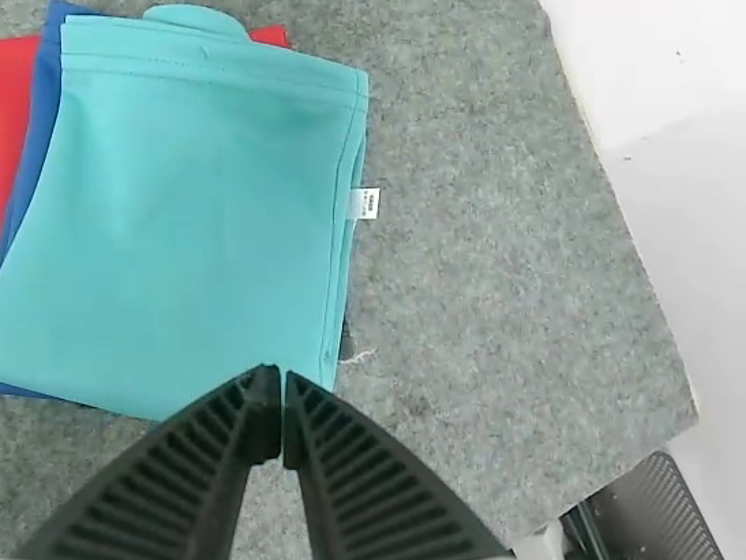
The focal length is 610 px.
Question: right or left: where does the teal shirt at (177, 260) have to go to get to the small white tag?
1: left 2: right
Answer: 2

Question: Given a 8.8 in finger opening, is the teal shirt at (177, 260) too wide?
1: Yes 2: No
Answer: 2

